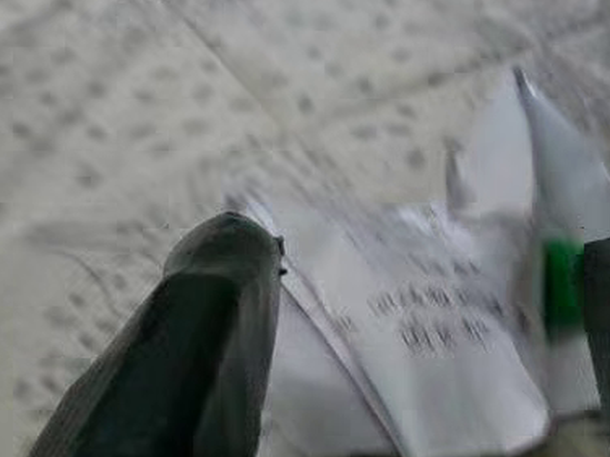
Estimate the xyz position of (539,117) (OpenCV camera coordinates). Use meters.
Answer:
(0.055, -0.026, 0.150)

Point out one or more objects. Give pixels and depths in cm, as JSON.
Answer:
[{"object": "crumpled paper scrap", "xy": [440, 324], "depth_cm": 12.4}]

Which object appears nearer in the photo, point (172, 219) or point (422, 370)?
point (422, 370)

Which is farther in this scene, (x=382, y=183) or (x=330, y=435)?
(x=382, y=183)

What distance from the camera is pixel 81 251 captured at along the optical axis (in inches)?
6.85

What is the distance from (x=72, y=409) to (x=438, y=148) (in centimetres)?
14.4

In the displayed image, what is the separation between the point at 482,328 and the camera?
12.3 cm

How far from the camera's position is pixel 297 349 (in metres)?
0.141

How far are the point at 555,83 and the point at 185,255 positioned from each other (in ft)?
0.527

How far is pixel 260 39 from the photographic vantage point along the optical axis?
248mm

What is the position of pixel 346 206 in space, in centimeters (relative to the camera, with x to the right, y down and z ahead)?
(1.1, -0.6, 17.6)

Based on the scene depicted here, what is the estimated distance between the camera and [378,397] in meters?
0.121

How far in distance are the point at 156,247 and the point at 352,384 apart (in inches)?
2.65

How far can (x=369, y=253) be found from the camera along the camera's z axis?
0.456ft

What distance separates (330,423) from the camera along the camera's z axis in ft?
0.422

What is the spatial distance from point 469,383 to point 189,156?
0.376ft

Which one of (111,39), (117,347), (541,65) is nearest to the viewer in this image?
(117,347)

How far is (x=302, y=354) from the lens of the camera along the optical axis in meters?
0.140
